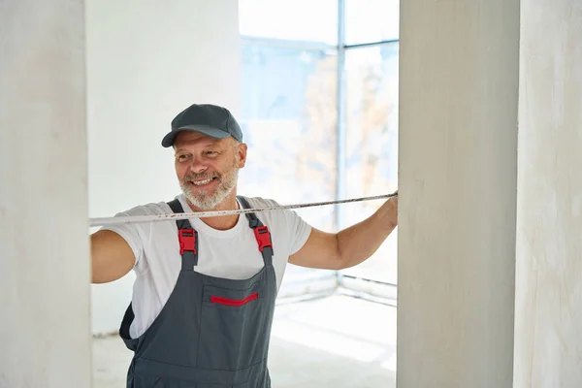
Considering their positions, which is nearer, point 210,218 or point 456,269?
point 456,269

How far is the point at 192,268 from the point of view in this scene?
2238 mm

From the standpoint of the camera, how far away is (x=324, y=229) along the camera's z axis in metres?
6.98

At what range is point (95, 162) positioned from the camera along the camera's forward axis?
526cm

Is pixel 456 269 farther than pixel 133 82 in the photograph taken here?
No

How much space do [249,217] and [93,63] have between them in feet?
10.6

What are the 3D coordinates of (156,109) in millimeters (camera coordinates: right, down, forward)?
(-1016, -642, 5500)

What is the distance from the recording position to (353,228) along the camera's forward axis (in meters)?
2.34

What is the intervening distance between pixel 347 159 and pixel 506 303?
5913mm

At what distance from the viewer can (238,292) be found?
227 centimetres

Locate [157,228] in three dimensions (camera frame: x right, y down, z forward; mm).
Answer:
(-399, 103, 2174)

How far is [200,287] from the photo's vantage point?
7.35 ft

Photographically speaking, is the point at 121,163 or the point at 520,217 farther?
the point at 121,163

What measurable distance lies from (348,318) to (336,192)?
1.43m

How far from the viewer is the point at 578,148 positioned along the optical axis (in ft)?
4.13

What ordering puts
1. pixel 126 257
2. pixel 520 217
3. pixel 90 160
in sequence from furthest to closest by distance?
pixel 90 160, pixel 126 257, pixel 520 217

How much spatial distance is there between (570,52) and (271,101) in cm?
533

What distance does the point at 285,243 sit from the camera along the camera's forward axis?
242 cm

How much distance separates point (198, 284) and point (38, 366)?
1.46 metres

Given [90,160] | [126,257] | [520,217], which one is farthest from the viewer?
[90,160]

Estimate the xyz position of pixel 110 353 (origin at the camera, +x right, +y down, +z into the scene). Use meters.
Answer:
(-1.25, 1.10, 5.01)

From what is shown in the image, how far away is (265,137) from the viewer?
6.47 meters

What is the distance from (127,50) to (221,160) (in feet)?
10.3
